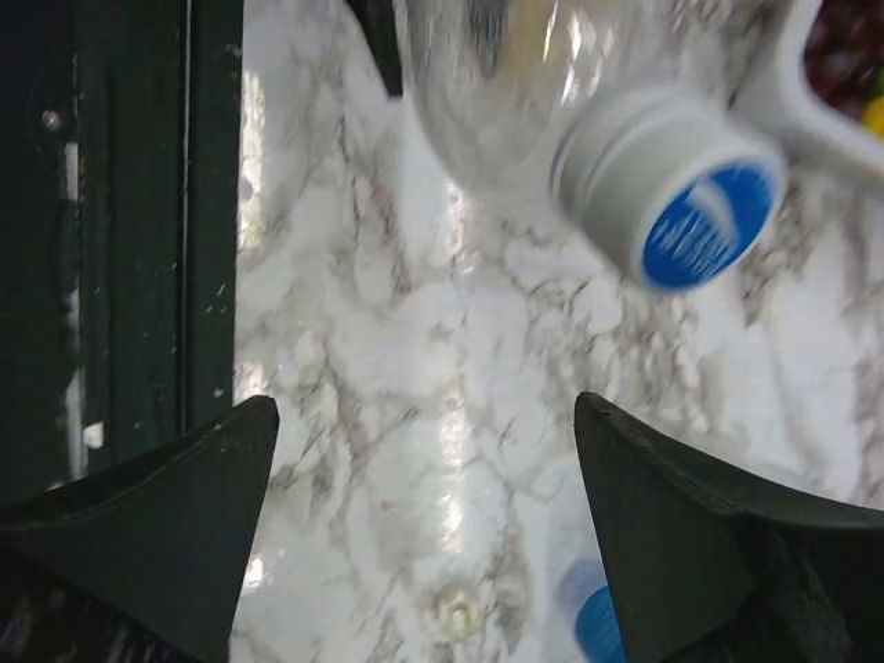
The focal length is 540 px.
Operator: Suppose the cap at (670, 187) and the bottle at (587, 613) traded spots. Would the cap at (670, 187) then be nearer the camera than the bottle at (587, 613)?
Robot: no
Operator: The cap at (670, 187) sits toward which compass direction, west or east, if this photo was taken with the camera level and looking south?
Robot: west
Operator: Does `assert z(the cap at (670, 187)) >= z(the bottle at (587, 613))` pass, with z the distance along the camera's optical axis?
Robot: no
